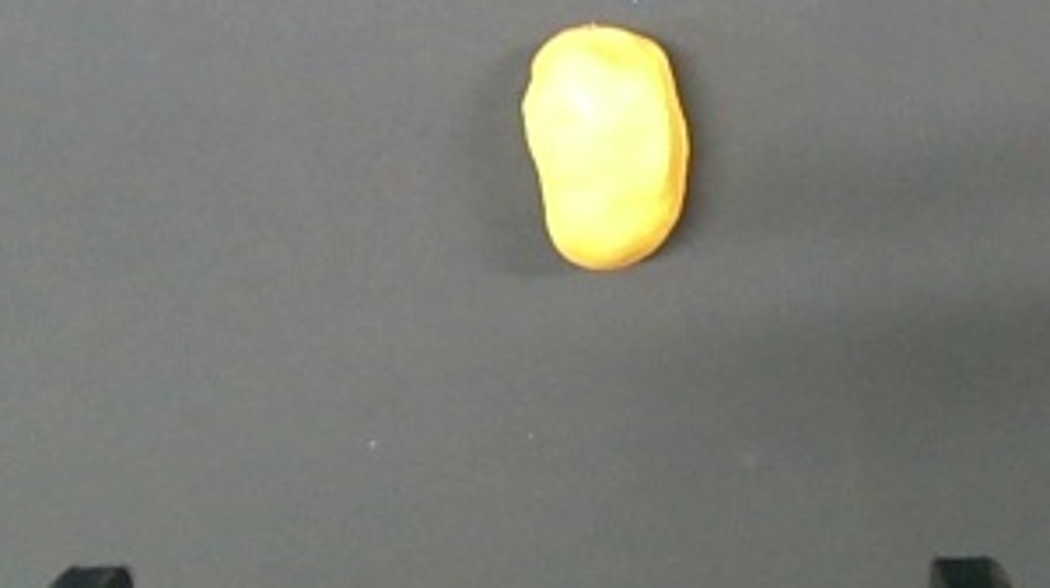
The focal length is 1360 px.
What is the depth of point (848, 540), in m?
0.582
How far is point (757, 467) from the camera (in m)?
0.576
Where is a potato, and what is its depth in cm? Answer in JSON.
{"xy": [603, 148], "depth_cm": 49.6}
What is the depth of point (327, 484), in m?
0.579
